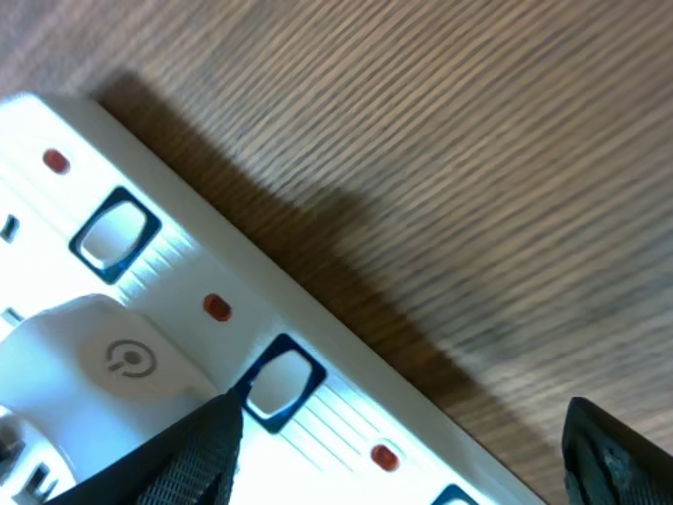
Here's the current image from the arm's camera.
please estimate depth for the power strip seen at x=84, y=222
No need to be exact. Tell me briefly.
Its depth is about 11 cm.
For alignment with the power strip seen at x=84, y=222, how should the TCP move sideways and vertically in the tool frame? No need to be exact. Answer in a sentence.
8 cm to the left and 3 cm up should do it.
